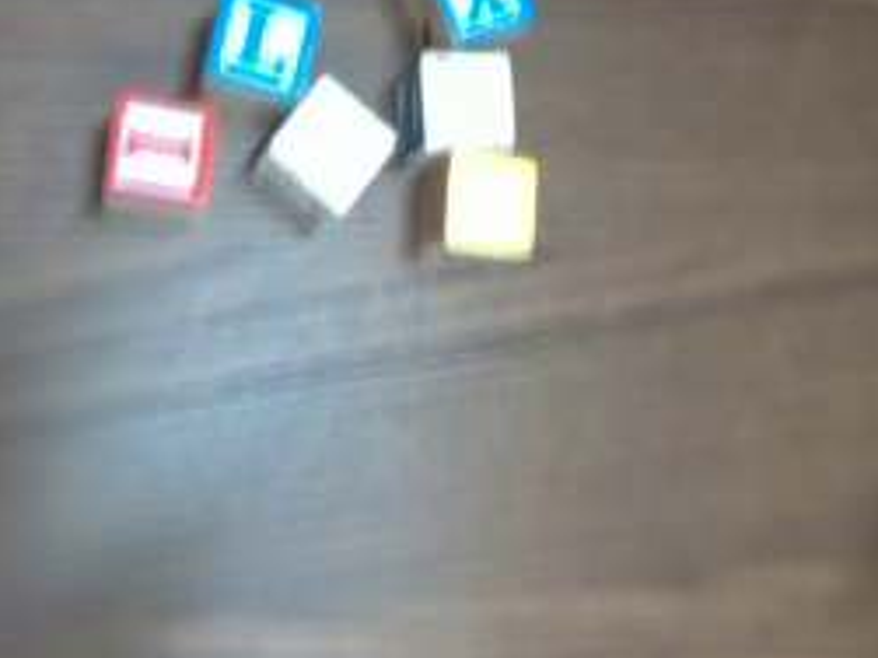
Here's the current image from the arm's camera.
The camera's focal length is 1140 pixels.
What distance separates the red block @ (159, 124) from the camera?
0.333 meters
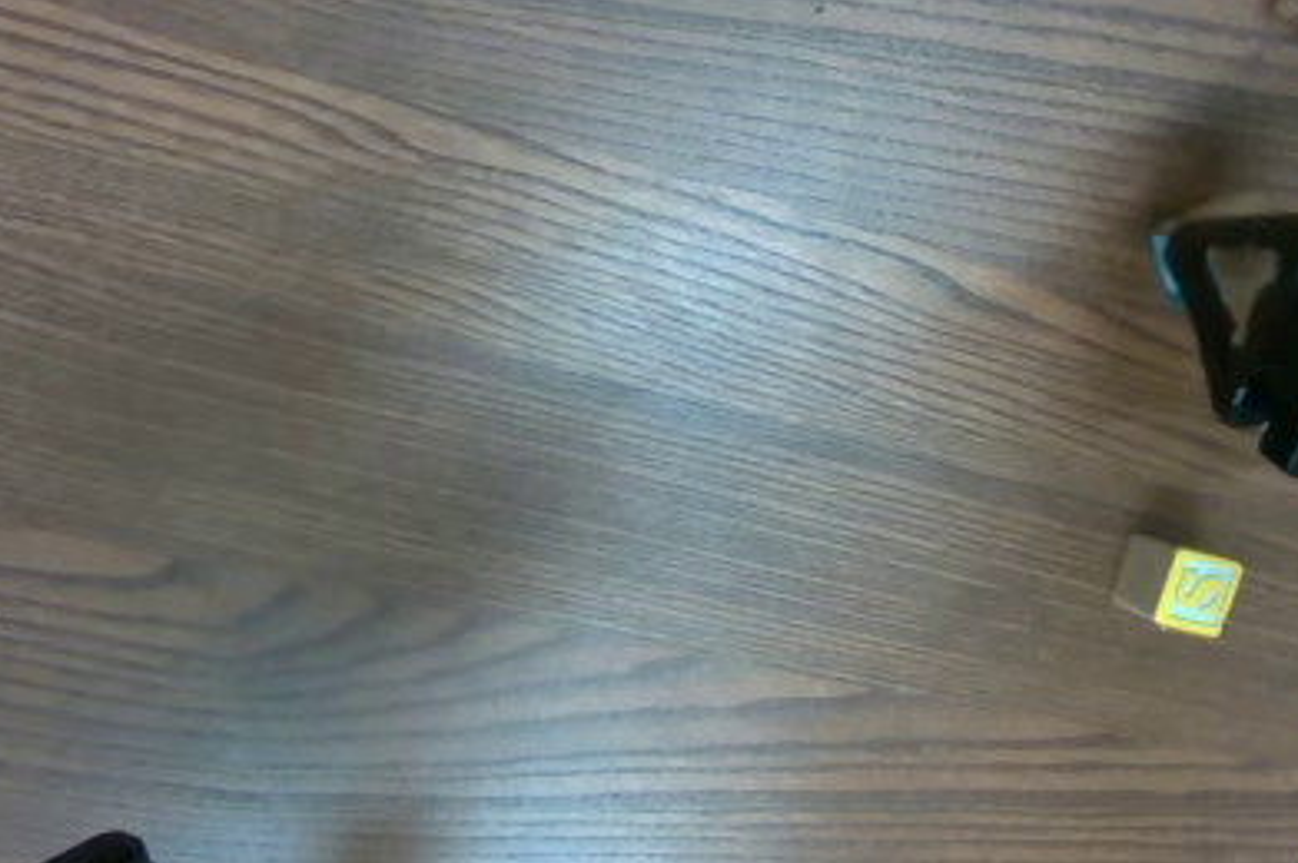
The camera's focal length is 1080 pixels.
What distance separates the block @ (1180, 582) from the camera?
0.397 meters
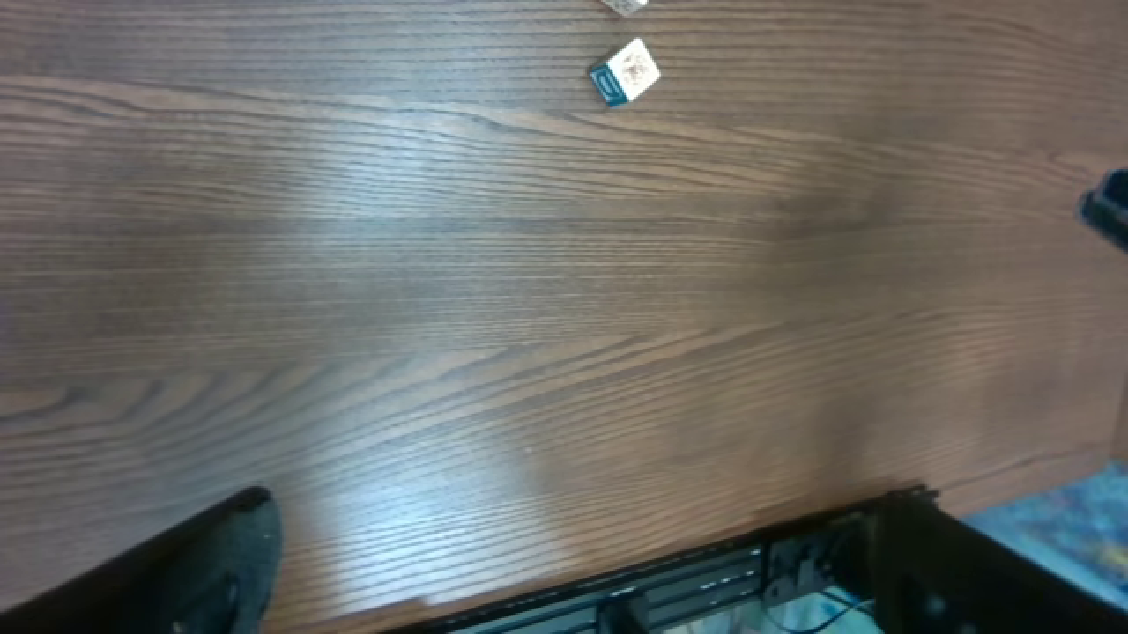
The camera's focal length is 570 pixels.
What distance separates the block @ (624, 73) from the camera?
0.375 meters
